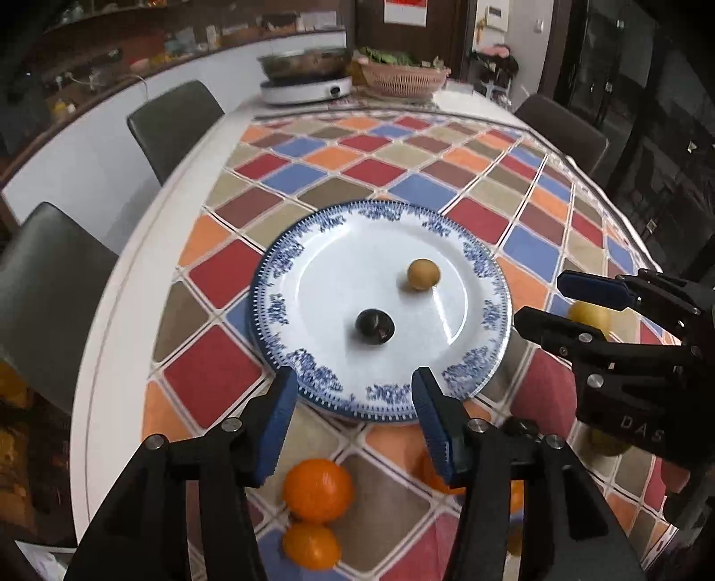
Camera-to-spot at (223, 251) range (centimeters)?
Around 26.1 centimeters

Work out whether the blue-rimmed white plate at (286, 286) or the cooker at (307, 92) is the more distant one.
The cooker

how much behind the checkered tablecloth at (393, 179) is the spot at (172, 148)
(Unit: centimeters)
Around 20.0 centimeters

